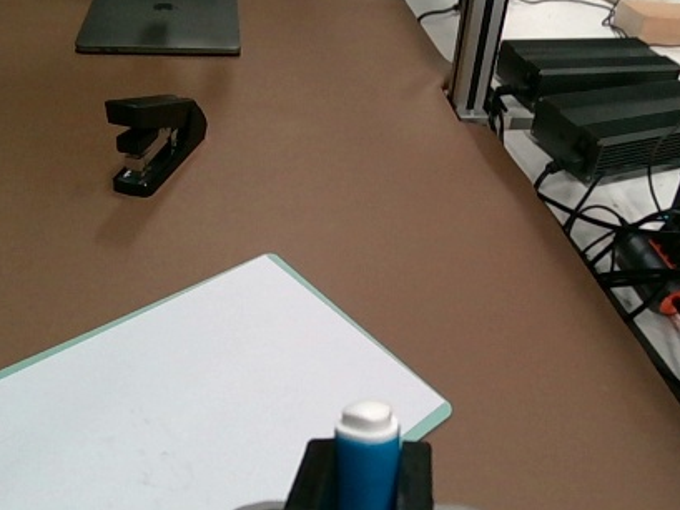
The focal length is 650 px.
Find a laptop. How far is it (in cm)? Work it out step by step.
Location: (138, 14)
Edges: (87, 14), (236, 14)
Apparent span = 236 - 87 = 149 px
True span ≈ 21.1 cm
Distance from the camera = focal length * true span / apparent span = 650 * 21.1 / 149 = 92.0 cm
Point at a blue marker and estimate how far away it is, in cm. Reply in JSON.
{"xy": [368, 429], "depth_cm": 14.1}
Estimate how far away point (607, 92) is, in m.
0.820
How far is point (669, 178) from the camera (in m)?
0.770
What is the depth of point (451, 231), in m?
0.625
